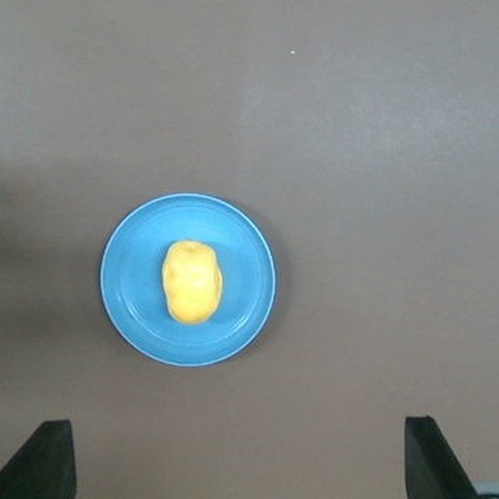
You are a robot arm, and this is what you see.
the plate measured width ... 19.8 cm
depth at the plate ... 64.6 cm
